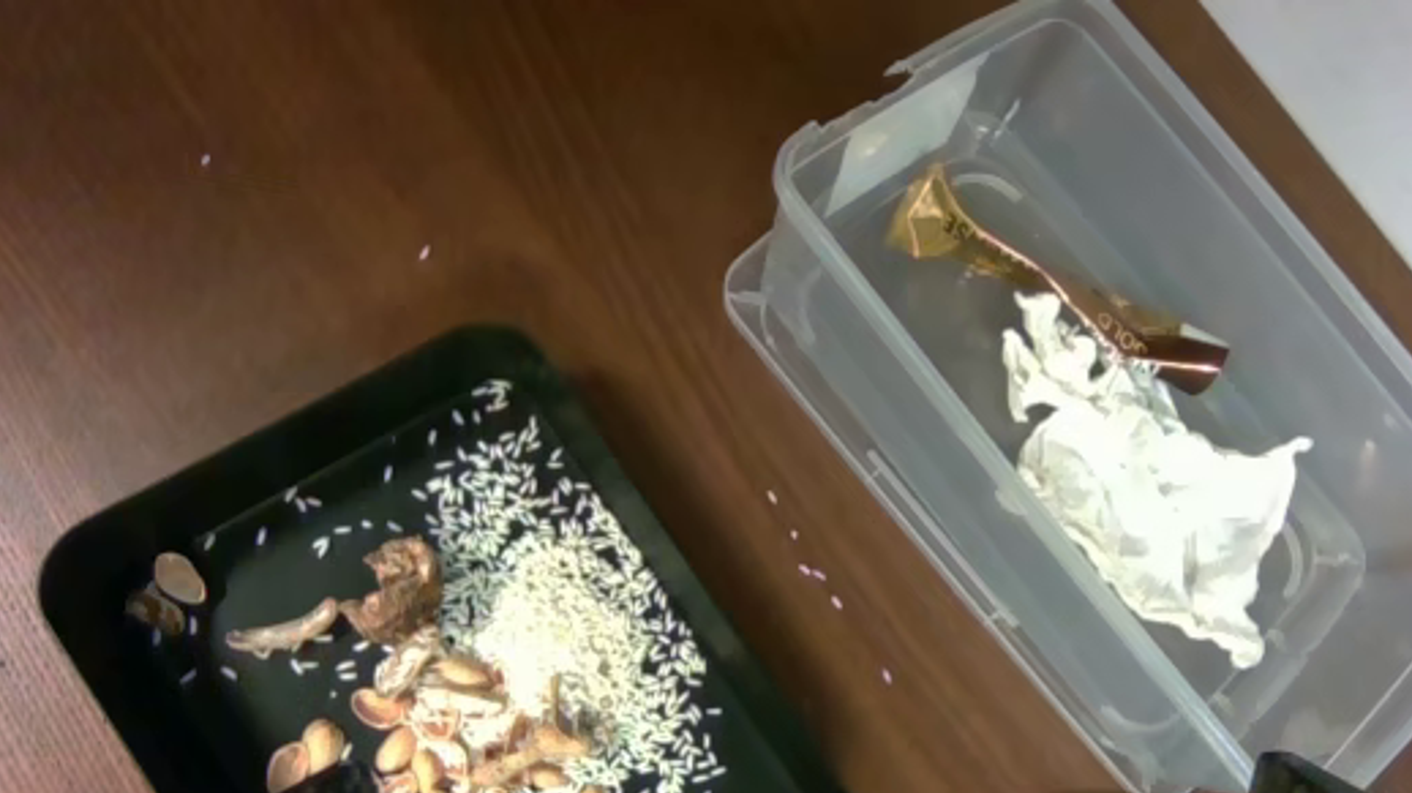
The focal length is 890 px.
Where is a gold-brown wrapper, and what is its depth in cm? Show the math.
Position in the image: (933, 232)
Edge pixels: (906, 199), (1205, 388)
Apparent size = sqrt((1205 - 906)**2 + (388 - 199)**2) = 354 px
Physical size ~ 17.0 cm
Depth = focal length * physical size / apparent size = 890 * 17.0 / 354 = 42.7 cm
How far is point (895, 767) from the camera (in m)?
0.383
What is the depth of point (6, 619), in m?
0.320
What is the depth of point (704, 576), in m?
0.384
